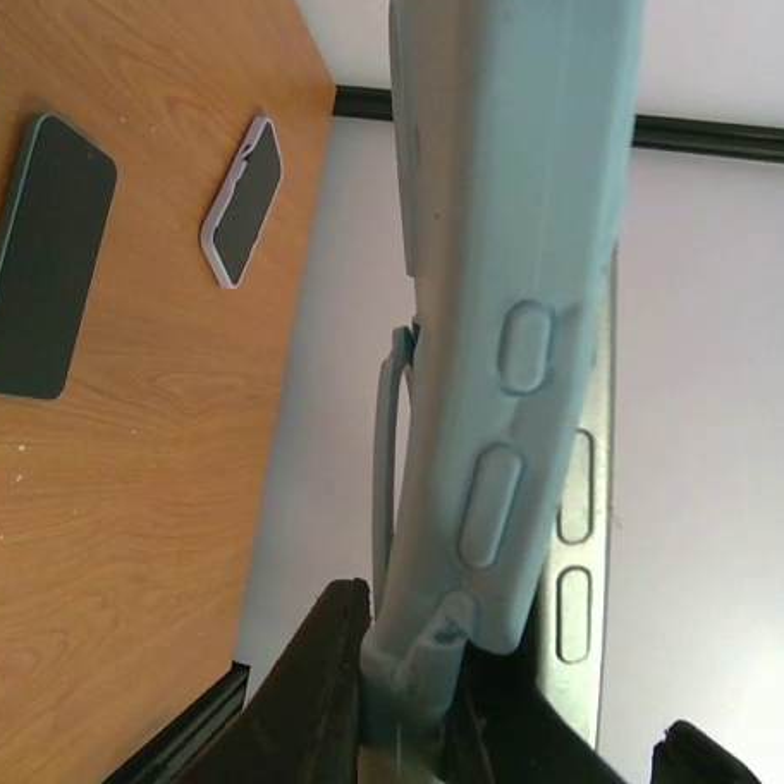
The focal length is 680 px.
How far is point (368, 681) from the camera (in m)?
0.062
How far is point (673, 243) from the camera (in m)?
0.793
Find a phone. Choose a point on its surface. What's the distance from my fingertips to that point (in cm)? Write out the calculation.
Where the fingertips would meet: pixel (394, 619), depth: about 9.5 cm
Phone: pixel (30, 312), depth: about 35.3 cm
Ahead = object depth - fingertip depth = 35.3 - 9.5 = 25.8 cm
Right of the fingertips: about -18.9 cm
Down from the fingertips: about -6.7 cm
Distance = sqrt(ahead^2 + right^2 + down^2) = sqrt(25.8^2 + (-18.9)^2 + (-6.7)^2) = 32.7 cm
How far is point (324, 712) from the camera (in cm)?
5.9
